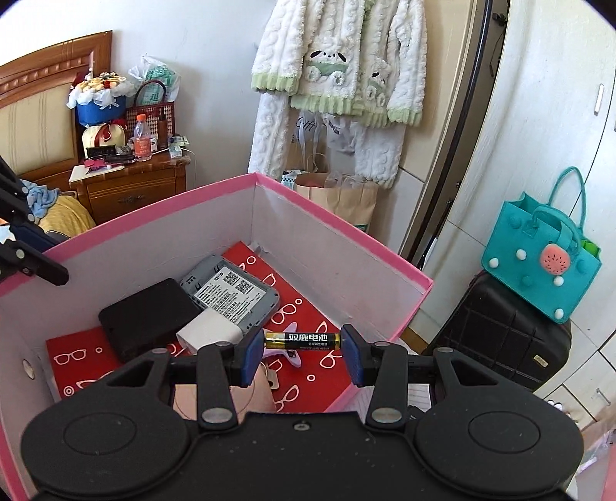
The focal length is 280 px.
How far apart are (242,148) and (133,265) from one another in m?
1.36

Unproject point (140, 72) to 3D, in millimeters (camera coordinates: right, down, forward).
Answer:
(-649, -798, 814)

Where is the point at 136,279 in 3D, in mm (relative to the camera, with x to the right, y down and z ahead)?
(-162, 10, 248)

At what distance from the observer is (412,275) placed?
20.6cm

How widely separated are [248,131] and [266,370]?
1.43 metres

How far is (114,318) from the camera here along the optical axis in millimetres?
223

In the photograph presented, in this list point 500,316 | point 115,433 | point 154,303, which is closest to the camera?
point 115,433

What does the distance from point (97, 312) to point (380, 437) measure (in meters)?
0.27

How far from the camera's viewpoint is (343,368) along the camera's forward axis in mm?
226

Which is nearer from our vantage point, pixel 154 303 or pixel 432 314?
pixel 154 303

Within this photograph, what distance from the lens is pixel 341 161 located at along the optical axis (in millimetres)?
1349

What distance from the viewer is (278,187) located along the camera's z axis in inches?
10.73

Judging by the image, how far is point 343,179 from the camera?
1098mm

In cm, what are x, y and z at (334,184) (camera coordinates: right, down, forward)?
(13.4, -34.3, 111.3)

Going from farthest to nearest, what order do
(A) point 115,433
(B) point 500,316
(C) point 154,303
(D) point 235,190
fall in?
(B) point 500,316, (D) point 235,190, (C) point 154,303, (A) point 115,433

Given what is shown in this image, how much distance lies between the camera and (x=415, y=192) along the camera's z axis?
42.10 inches

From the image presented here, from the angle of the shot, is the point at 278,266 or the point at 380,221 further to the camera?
the point at 380,221

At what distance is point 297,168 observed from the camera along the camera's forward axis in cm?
137.7

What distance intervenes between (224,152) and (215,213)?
4.178 ft

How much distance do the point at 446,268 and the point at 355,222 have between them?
0.39 meters

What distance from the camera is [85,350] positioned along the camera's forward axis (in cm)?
20.1

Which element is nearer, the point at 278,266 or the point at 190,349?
the point at 190,349

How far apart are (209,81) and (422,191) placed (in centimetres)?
107.6
